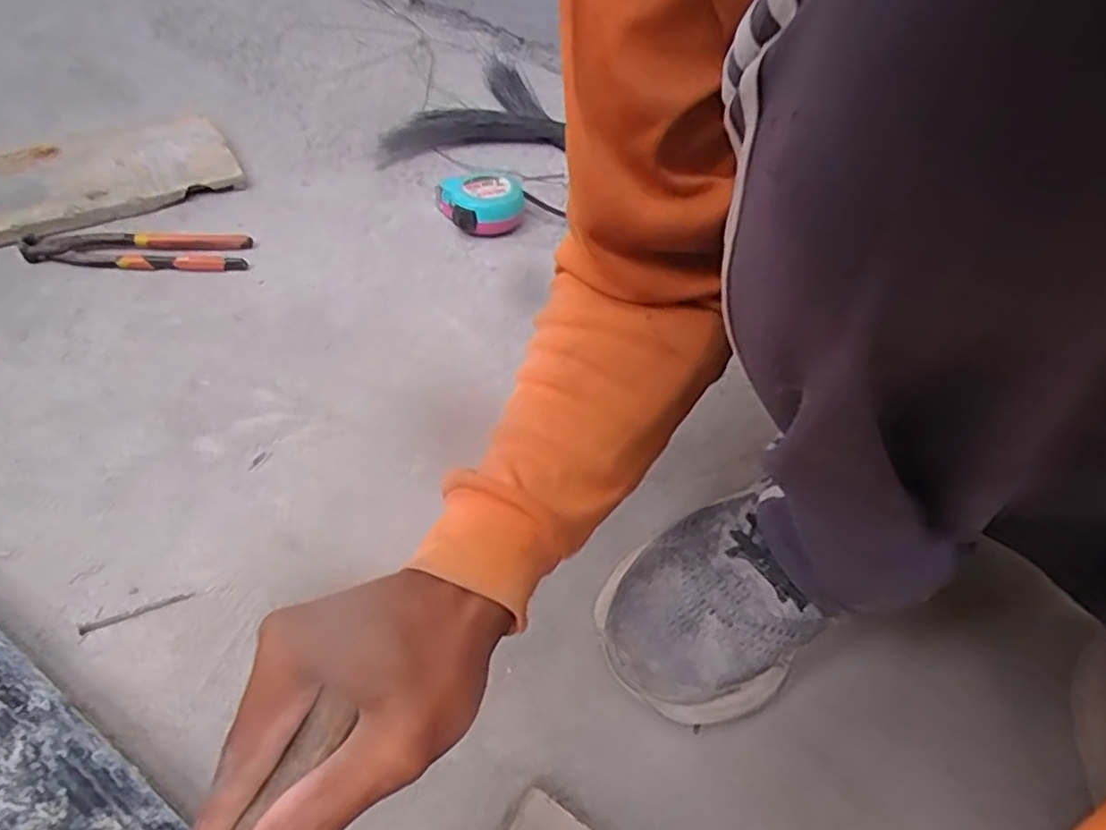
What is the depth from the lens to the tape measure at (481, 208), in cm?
70.5
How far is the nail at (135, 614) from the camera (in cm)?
45.3
